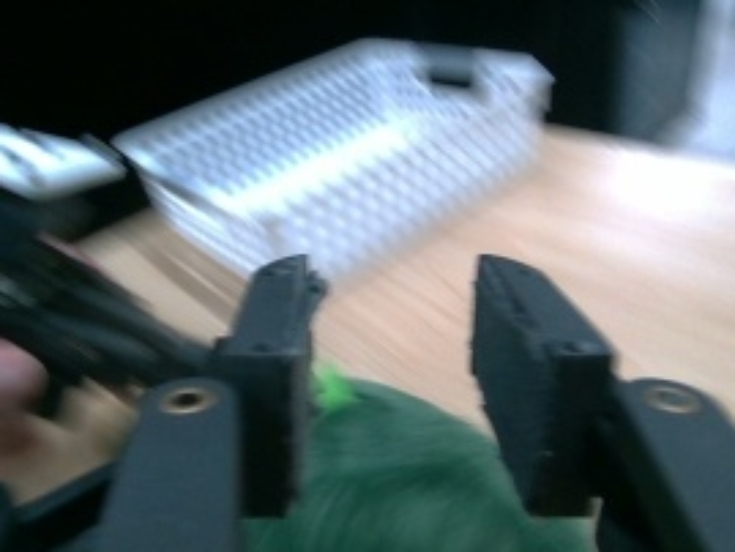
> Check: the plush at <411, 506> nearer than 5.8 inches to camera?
Nope.
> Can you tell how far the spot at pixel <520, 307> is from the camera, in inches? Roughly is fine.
About 3 inches from the camera.
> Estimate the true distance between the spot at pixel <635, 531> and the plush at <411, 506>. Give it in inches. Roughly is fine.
They're about 8 inches apart.
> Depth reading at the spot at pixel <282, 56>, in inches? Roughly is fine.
The depth is 35 inches.
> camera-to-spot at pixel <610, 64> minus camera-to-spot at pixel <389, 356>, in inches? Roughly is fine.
About 41 inches.
